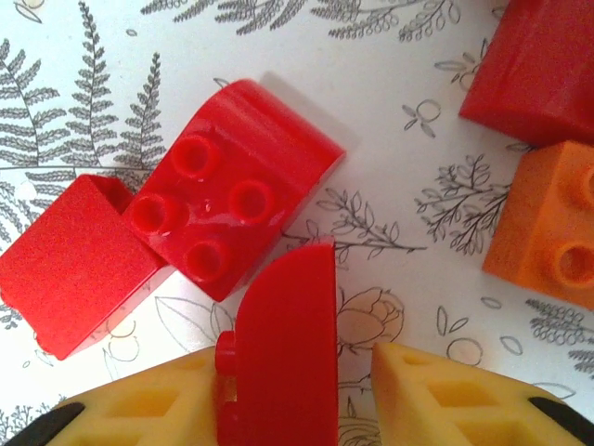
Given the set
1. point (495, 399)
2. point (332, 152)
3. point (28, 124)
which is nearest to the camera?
point (495, 399)

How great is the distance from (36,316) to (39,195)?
1.48 inches

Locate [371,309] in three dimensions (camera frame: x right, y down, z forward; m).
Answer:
(0.019, 0.023, 0.097)

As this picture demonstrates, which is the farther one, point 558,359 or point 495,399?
point 558,359

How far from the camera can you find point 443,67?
3.69 inches

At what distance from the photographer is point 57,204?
3.62 inches

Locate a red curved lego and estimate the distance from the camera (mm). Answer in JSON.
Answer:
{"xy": [283, 353], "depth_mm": 67}

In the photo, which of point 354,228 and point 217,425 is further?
point 354,228

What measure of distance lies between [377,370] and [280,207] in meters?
0.046

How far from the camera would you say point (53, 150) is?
4.23 inches

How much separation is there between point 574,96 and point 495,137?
2.1cm

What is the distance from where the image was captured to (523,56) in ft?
0.258

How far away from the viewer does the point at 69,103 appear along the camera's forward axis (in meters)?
0.106

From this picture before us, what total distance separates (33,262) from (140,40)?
0.068 metres

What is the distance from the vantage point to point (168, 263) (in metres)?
0.091

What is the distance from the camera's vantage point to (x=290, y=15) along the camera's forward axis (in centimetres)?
9.8

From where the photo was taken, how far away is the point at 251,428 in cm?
6.7

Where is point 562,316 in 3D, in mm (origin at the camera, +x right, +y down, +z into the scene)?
(67, 24, 92)
